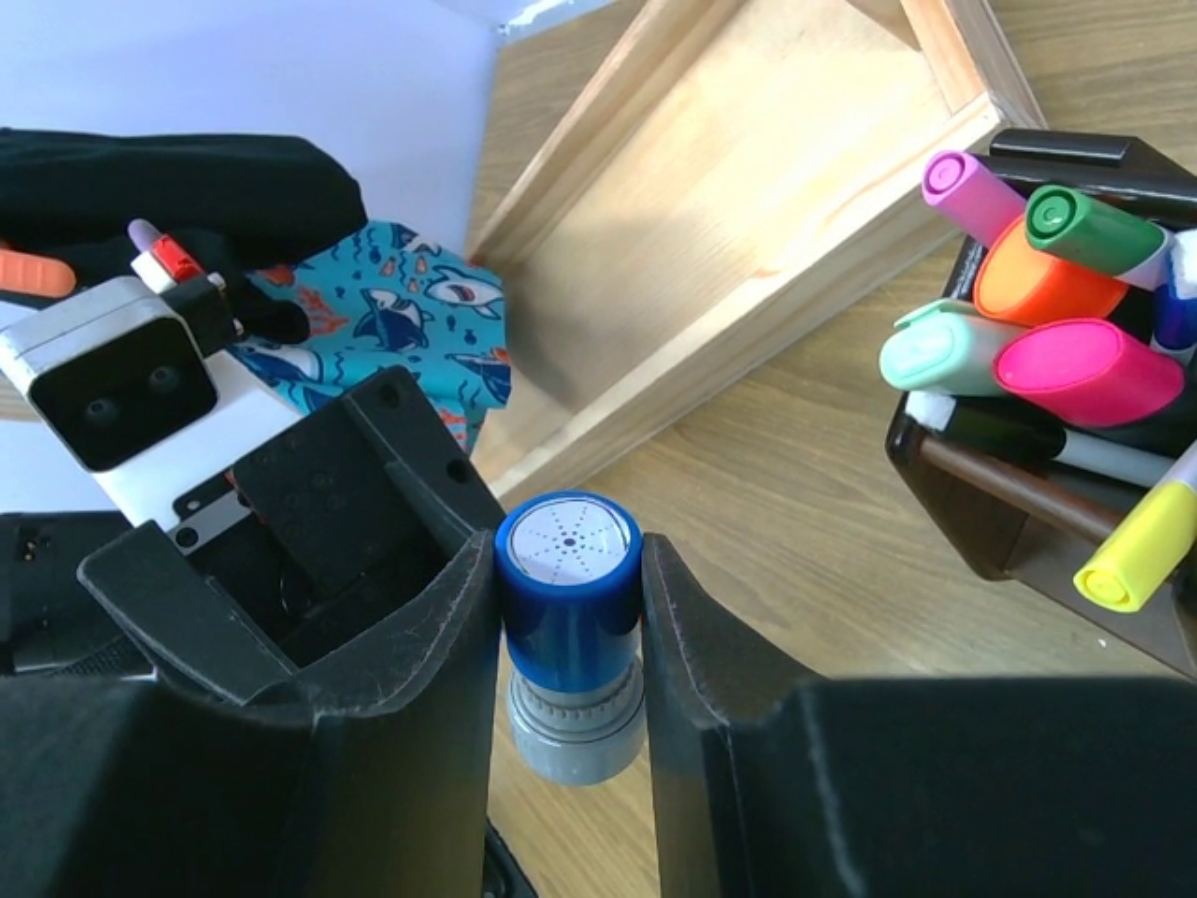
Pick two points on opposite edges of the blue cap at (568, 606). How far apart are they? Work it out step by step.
Physical size ≈ 3.8 cm
Edges: (568, 491), (568, 691)
Apparent size = 691 - 491 = 200 px
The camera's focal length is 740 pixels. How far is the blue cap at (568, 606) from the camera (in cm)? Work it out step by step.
Depth = focal length × physical size / apparent size = 740 × 3.8 / 200 = 14.1 cm
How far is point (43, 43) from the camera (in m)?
0.614
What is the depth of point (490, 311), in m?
0.558
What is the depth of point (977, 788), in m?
0.031
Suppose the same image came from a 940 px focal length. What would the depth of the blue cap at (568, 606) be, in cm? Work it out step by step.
Depth = focal length × physical size / apparent size = 940 × 3.8 / 200 = 17.9 cm
